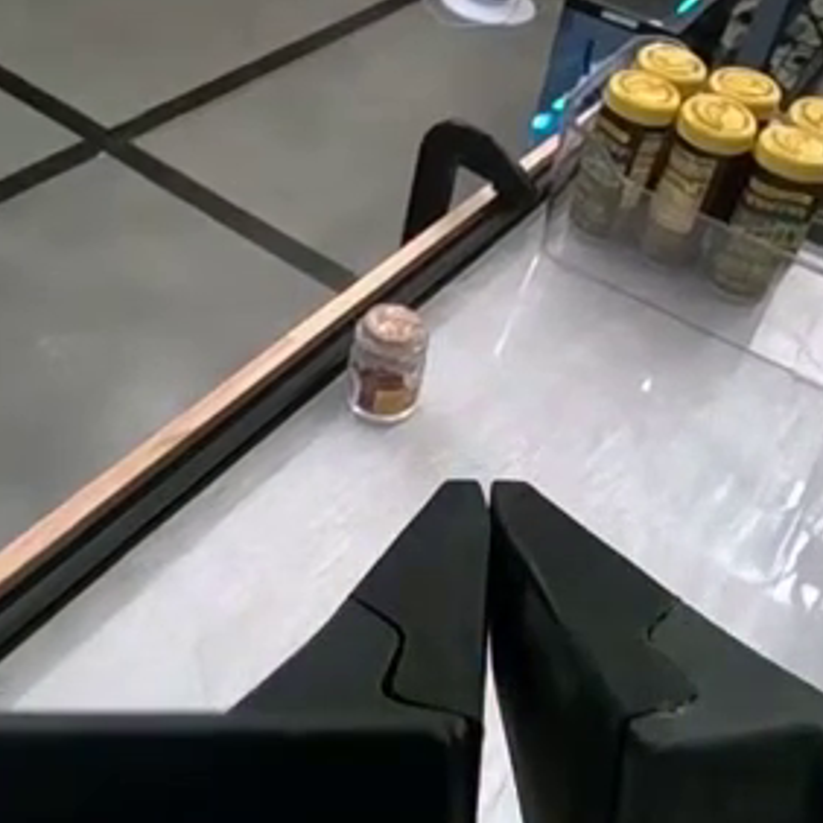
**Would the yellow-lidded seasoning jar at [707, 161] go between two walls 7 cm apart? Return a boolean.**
true

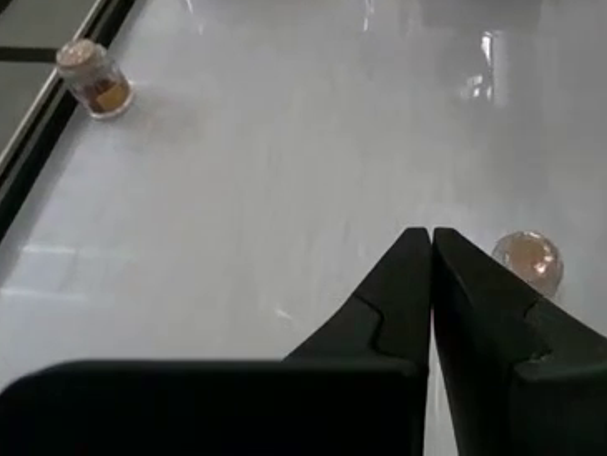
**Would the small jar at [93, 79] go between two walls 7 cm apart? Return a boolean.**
true

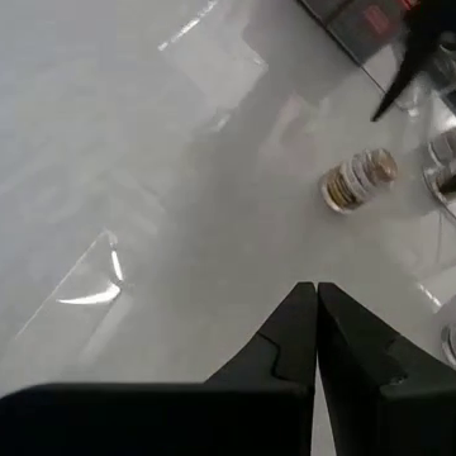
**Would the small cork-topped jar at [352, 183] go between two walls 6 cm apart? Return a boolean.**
true

